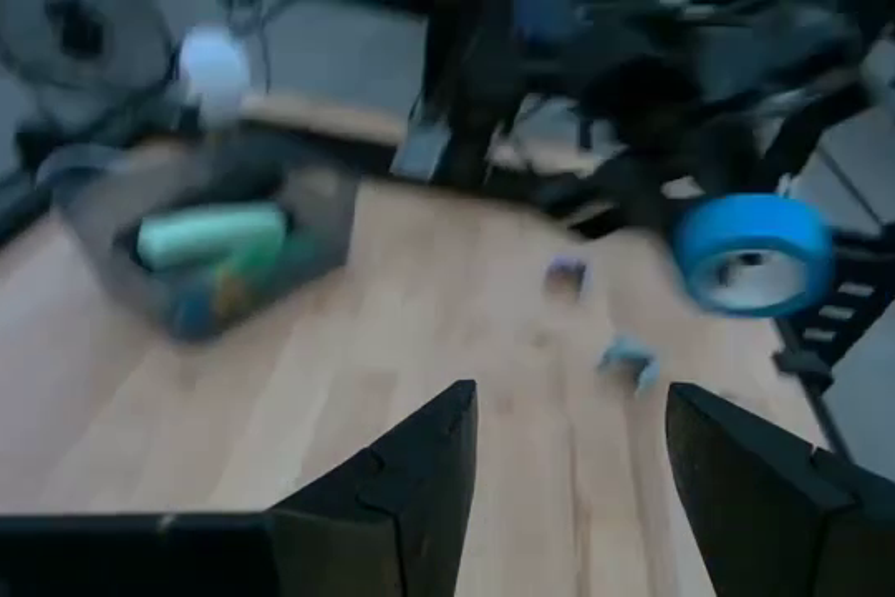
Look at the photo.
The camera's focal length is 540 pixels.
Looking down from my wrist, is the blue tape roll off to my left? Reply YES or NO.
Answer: NO
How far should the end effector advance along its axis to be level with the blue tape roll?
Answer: 13.0 centimetres
